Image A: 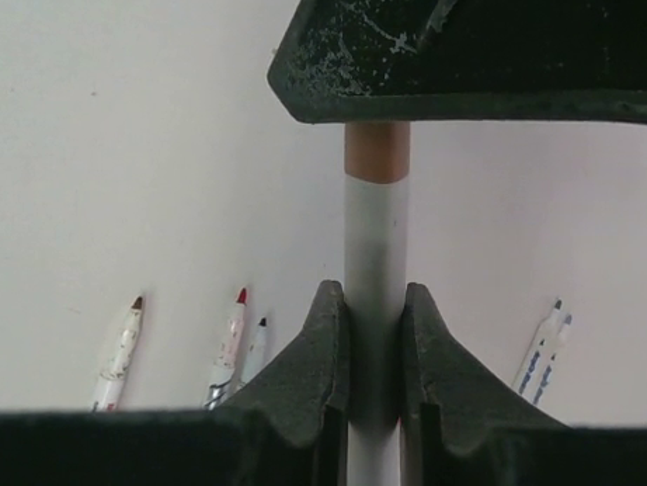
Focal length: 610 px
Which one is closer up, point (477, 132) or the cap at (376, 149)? The cap at (376, 149) sits closer.
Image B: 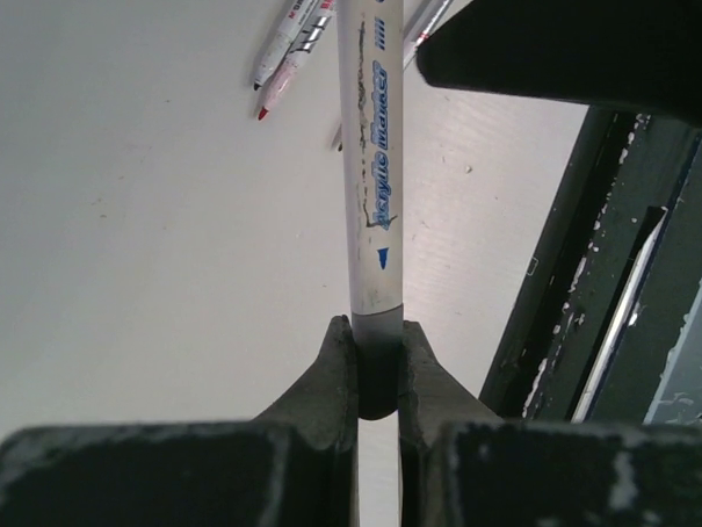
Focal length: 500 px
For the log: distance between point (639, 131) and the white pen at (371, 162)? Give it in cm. Somewhere around 32.5 centimetres.
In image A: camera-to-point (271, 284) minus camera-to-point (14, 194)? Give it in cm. by 6.5 centimetres
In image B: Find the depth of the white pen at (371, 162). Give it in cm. It's 9.9 centimetres away.
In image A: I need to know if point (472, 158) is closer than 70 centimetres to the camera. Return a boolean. True
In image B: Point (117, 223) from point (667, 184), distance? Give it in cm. Straight line: 37.3 centimetres.
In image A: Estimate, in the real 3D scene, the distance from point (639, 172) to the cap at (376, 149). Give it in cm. 42.7 centimetres or so.
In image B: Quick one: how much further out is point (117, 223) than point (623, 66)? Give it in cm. 14.5 centimetres behind.
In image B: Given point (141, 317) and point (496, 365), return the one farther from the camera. Point (496, 365) lies farther out.
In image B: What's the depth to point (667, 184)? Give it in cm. That's 35.6 centimetres.
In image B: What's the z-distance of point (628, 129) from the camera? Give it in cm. That's 34.2 centimetres.
